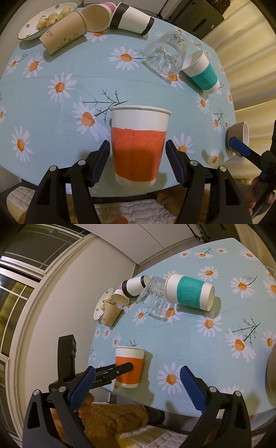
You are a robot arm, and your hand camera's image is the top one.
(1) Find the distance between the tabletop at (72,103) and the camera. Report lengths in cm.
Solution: Maybe 13.9 cm.
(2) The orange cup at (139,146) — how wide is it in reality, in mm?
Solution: 55 mm wide.
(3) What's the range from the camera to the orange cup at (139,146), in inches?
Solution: I'd say 3.8 in.
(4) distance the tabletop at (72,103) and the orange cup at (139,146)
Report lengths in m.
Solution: Somewhere around 0.119 m.
